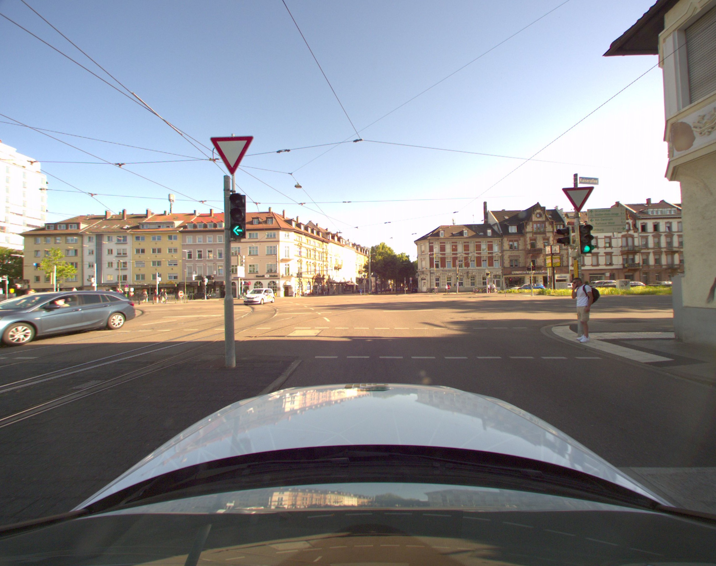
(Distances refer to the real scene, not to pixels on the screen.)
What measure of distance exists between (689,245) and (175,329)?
48.8 feet

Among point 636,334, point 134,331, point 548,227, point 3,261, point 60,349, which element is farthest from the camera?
point 3,261

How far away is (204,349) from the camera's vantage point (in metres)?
6.31

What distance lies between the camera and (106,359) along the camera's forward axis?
221 inches

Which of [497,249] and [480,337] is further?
[497,249]

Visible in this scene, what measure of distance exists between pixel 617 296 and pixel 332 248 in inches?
2528

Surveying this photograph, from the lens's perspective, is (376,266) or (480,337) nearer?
(480,337)

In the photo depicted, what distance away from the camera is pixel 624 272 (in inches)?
2178

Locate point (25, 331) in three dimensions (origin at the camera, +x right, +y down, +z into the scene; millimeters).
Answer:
(-9456, 1386, 7508)

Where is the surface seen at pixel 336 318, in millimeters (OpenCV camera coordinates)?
(-1208, 1640, 12109)

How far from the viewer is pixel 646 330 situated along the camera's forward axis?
771cm

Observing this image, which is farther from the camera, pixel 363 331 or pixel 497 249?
pixel 497 249

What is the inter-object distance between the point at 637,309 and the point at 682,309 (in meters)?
11.2

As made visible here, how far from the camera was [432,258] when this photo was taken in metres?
56.2

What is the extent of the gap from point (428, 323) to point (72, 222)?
8777 cm

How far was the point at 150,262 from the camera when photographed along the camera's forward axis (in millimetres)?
57332

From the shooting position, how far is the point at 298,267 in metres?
60.1

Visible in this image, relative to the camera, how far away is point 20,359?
571cm

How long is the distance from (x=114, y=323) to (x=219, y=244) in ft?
172

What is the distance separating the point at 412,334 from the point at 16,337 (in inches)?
434

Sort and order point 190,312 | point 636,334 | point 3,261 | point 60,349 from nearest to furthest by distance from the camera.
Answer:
point 60,349
point 636,334
point 190,312
point 3,261

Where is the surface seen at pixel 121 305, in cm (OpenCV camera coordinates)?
(-930, 90, 1029)

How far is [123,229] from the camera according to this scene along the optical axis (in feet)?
189
